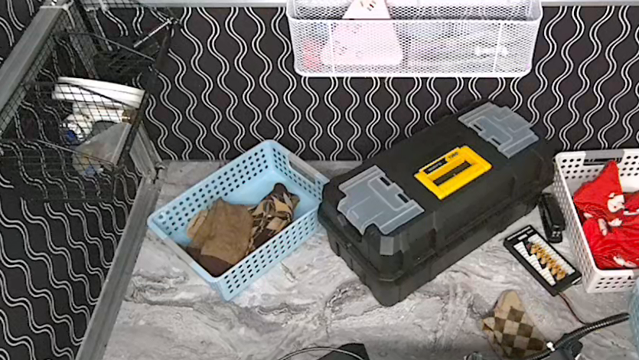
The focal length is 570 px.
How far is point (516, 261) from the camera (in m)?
1.073
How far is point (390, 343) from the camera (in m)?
0.967
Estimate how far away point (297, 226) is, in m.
1.043
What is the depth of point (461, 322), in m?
0.991
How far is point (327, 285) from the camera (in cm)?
104.7
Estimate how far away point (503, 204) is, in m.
1.010
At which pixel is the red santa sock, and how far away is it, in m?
(603, 212), 1.034 m
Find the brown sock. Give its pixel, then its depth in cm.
(218, 235), 100.5 cm
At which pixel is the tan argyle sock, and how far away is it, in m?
(276, 211), 1.060 m
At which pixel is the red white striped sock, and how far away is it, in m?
(626, 245), 1.001 m
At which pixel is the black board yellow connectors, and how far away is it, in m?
(530, 247), 1.064 m
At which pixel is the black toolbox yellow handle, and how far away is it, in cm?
(379, 216), 90.9 cm
